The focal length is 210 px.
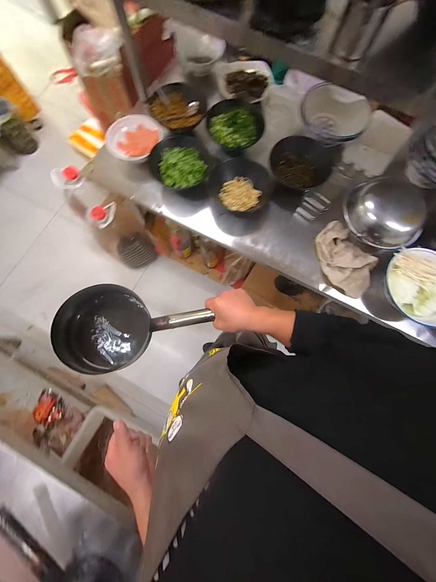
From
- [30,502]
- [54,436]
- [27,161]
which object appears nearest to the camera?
[30,502]

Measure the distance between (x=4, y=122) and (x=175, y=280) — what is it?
1.510m

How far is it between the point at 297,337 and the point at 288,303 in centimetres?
72.1

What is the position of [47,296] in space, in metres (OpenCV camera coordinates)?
(-1.208, 0.040, 1.522)

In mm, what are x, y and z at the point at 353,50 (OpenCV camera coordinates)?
(297, -524, 470)

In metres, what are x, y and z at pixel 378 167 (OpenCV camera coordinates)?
(0.551, -0.423, 0.738)

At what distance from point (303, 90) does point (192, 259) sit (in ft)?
2.898

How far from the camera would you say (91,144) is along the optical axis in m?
1.316

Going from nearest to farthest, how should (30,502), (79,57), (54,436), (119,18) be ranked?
1. (30,502)
2. (119,18)
3. (79,57)
4. (54,436)

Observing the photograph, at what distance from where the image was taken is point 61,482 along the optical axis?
0.544 m

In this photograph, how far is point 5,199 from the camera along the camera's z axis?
58.31 inches

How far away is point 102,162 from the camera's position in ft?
2.339

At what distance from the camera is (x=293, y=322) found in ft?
1.261

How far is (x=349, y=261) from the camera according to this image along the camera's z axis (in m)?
0.649

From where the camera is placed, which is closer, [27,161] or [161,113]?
[161,113]

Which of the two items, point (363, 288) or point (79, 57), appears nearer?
point (363, 288)

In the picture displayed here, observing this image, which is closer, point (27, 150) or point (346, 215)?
point (346, 215)

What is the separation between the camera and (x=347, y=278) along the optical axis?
629mm

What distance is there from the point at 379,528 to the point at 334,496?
0.023m

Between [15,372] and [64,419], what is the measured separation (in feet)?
1.227

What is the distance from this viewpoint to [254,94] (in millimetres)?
793

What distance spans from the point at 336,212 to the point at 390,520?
82.2 centimetres

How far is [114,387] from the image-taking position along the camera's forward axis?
1.271m
